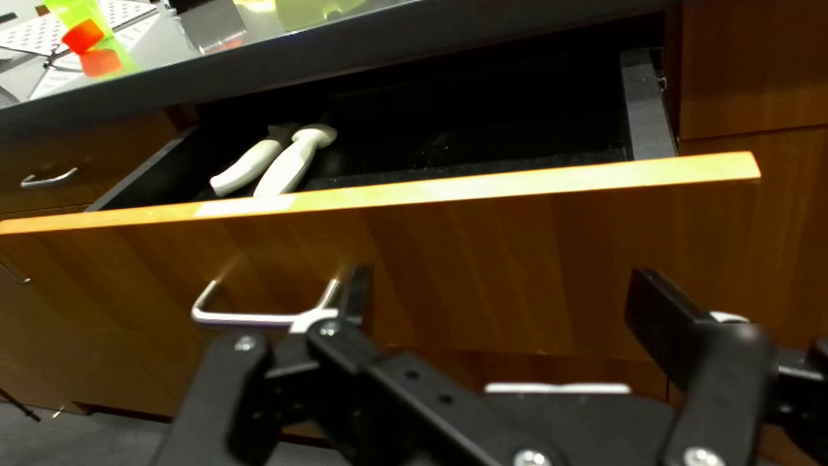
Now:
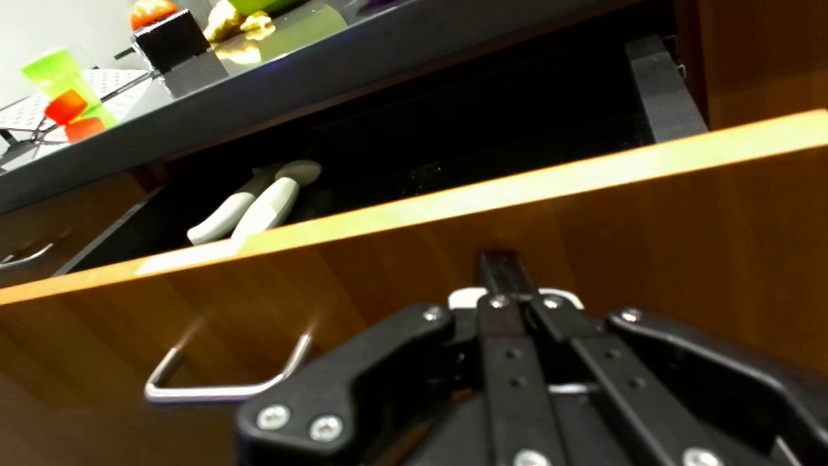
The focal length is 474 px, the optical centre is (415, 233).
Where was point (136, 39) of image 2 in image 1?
out of view
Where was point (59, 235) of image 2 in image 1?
[82, 161]
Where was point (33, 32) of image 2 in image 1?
out of view
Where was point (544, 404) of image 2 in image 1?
on the gripper
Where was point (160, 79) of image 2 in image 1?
[176, 18]
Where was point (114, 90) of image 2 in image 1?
[122, 22]
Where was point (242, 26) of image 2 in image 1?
out of view
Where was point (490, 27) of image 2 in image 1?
[509, 24]
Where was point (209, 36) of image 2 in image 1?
out of view
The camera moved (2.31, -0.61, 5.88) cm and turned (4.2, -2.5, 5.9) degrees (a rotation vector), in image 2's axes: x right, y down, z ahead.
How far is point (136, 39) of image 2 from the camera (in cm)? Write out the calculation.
Match in image 1: out of view, so can't triangulate
Depth ≈ 80.1 cm
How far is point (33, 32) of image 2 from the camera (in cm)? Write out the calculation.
Match in image 1: out of view, so can't triangulate
Depth ≈ 280.8 cm
